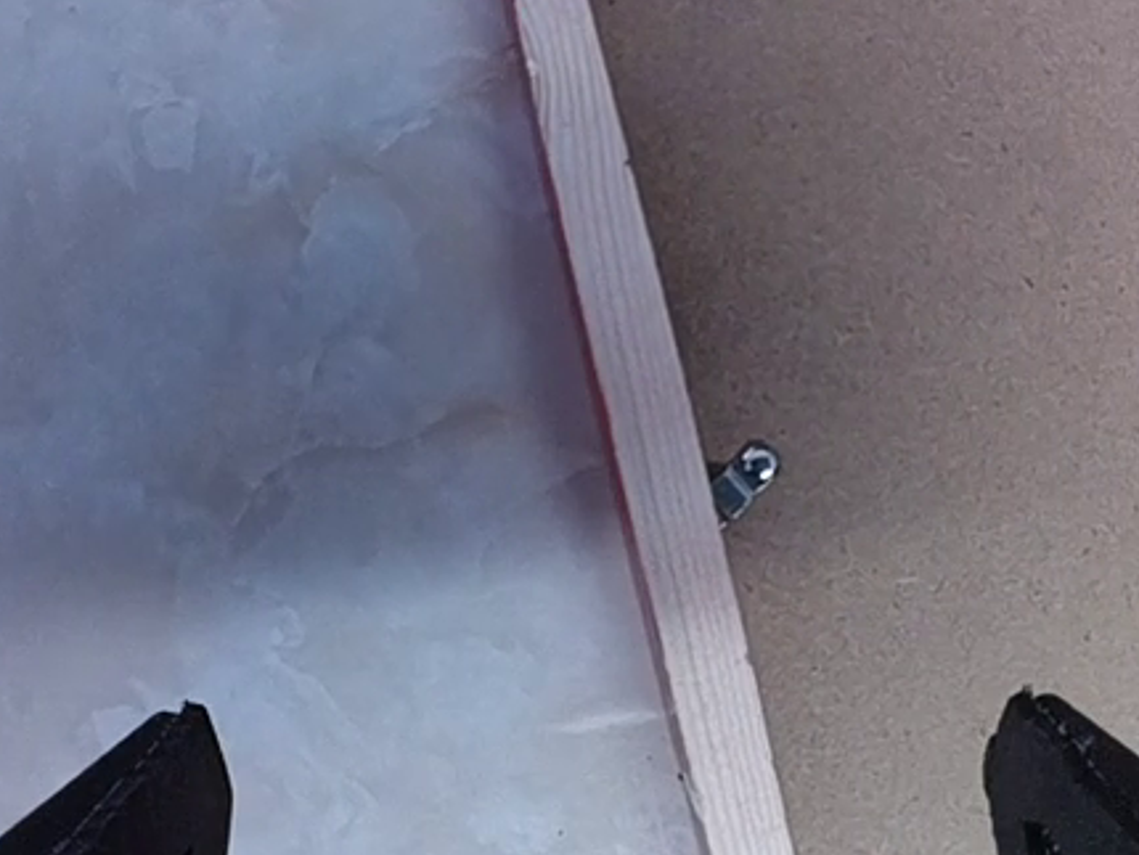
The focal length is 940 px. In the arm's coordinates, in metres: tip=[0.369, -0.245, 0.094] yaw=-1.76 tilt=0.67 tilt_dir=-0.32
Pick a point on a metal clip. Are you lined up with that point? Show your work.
Metal clip: at (735, 483)
Going straight down, the gripper lands at: (556, 649)
Gap right in the image ≈ 0.036 m
Gap up in the image ≈ 0.033 m
Image right, in the arm's axes = (cos(yaw), sin(yaw)) = (cos(-1.76), sin(-1.76)) = (-0.188, -0.982)
Image up, in the arm's axes = (-sin(yaw), cos(yaw)) = (0.982, -0.188)
Move = gap right × image right + gap up × image up = 0.036 × (-0.188, -0.982) + 0.033 × (0.982, -0.188) = (0.026, -0.042) m
Goal = tip + move = (0.369, -0.245) + (0.026, -0.042) = (0.395, -0.287) m
Length of the move = √(0.026² + (-0.042)²) = 0.049 m
Lined up (within 0.02 m)? 0.049 ≥ 0.02, so no
